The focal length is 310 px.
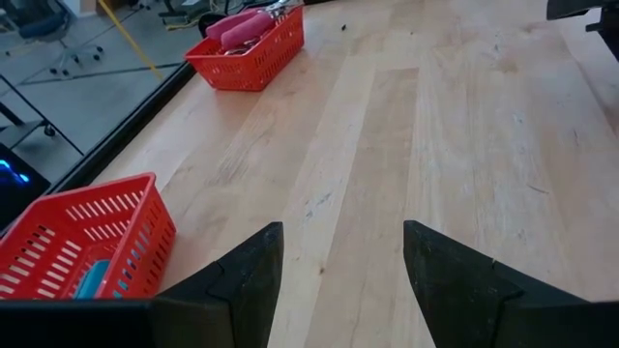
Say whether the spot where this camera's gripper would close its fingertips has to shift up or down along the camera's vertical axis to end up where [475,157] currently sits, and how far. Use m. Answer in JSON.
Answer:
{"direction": "up", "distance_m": 0.035}

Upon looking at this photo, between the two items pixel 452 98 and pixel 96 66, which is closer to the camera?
pixel 452 98

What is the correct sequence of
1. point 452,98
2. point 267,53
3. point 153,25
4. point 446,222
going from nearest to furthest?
point 446,222 < point 452,98 < point 267,53 < point 153,25

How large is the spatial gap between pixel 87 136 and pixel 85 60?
2.085 meters

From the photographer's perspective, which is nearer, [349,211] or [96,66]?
[349,211]

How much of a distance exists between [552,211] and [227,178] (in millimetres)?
252

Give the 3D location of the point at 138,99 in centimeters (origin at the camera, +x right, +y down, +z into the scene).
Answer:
(-146.4, -67.0, 262.7)

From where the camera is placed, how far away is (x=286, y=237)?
0.230m

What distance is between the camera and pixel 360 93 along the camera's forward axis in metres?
0.338

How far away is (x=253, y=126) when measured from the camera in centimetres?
34.6

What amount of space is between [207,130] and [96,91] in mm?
3414

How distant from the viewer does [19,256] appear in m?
0.227

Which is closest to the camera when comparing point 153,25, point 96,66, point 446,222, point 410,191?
point 446,222

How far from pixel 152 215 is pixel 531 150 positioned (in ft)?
0.926

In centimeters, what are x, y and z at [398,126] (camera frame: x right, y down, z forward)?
(7.9, -4.8, 28.5)

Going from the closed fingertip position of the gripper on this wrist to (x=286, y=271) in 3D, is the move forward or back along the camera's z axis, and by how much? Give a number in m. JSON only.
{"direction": "forward", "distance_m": 0.101}

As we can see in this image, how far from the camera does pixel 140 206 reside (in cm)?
21.3

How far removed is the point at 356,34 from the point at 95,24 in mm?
4846

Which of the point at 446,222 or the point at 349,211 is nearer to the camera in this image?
the point at 446,222

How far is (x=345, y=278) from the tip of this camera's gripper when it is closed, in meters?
0.098

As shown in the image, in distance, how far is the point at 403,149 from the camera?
0.861ft

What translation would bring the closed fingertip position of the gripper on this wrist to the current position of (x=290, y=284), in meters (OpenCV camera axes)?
(-0.024, 0.050, 0.094)

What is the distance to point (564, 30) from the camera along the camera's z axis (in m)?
0.325

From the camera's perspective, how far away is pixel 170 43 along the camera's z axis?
336.0 cm

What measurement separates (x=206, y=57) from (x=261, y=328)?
367 mm

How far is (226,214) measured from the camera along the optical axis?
26.3 centimetres

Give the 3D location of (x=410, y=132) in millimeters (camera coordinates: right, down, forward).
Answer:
(86, -40, 275)
